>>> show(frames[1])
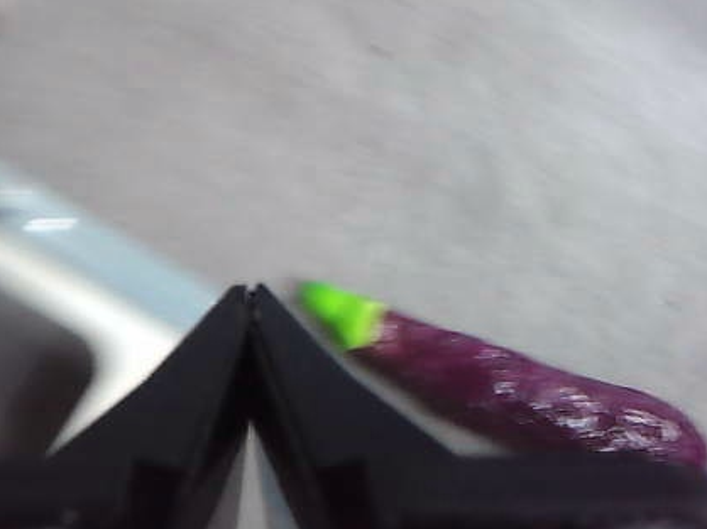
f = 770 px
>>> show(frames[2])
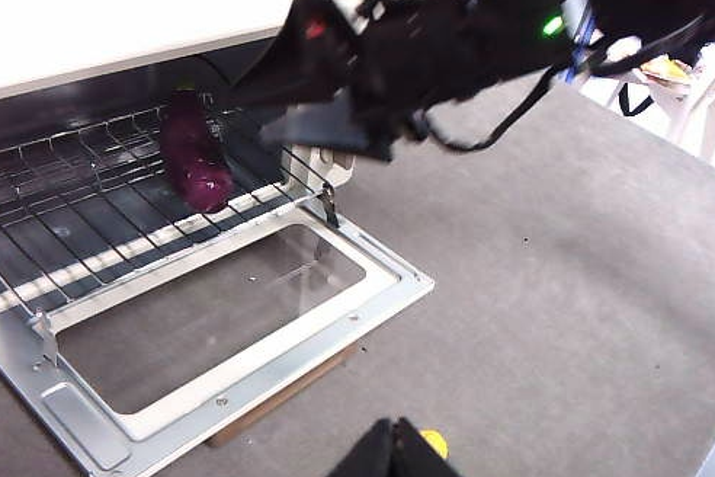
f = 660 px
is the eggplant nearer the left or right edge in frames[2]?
left

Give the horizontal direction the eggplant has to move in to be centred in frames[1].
left

